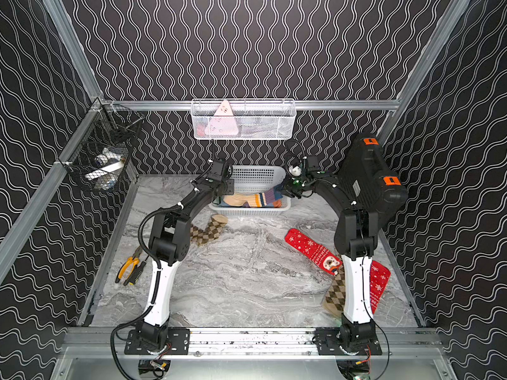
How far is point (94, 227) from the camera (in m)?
0.925
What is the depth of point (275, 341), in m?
0.772
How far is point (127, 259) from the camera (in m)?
0.925
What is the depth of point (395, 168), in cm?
98.4
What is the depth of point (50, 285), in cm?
70.5
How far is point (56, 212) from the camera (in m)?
0.736
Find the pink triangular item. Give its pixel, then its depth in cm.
(223, 122), 87.8 cm
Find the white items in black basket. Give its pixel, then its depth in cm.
(106, 174), 74.4 cm
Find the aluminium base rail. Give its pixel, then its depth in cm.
(216, 341), 77.2 cm
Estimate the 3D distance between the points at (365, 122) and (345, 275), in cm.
71.5
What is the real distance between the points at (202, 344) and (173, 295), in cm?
19.0
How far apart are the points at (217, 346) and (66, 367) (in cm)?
45.7
